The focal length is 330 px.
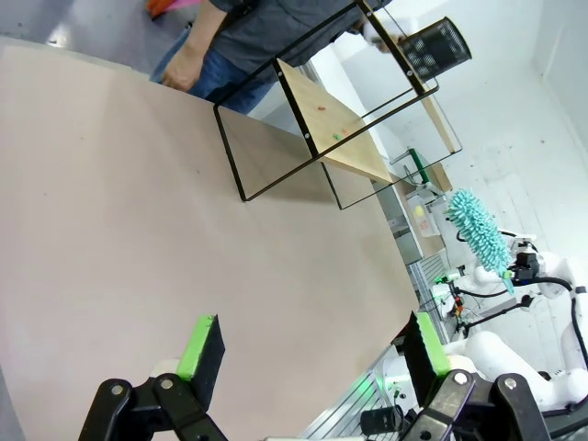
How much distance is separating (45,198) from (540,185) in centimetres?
294.5

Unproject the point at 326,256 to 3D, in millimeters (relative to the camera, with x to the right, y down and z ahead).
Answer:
(60, 44, 769)

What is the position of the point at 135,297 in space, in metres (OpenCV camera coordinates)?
(-0.187, 0.067, 0.340)

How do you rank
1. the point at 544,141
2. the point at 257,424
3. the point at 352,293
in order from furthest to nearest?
the point at 544,141 → the point at 352,293 → the point at 257,424

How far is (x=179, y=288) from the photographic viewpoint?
1.310ft

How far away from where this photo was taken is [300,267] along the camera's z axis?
25.88 inches

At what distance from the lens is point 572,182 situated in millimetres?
2019

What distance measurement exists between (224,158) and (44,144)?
348 mm

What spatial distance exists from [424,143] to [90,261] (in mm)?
2825

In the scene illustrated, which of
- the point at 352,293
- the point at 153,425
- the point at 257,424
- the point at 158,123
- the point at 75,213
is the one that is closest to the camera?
the point at 153,425

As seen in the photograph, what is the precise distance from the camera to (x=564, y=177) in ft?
6.764

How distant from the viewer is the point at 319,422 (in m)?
0.510

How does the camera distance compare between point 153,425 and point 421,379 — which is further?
point 421,379

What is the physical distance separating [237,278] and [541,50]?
3.260m

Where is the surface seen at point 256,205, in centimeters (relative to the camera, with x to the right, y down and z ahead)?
(-8.4, -6.2, 62.7)

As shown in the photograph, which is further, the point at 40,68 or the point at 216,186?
the point at 216,186

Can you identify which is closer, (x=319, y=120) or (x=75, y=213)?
(x=75, y=213)

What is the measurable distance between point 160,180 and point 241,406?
0.333 m

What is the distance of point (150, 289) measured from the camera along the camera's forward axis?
0.362 m

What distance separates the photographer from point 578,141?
1.994 meters

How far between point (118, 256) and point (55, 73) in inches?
11.64

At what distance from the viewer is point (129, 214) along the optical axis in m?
0.380

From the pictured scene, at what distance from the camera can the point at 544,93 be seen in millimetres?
2174
